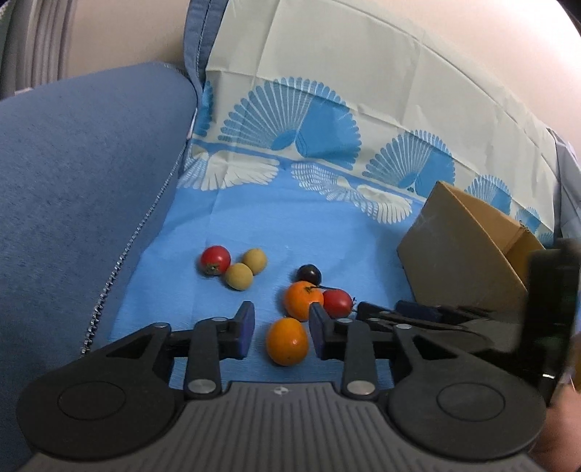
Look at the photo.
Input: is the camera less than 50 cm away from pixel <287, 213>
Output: yes
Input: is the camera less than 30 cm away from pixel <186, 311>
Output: yes
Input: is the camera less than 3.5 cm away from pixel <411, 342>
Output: no
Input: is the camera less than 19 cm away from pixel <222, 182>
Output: no
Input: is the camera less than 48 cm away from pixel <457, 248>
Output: yes
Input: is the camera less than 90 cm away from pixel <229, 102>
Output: yes
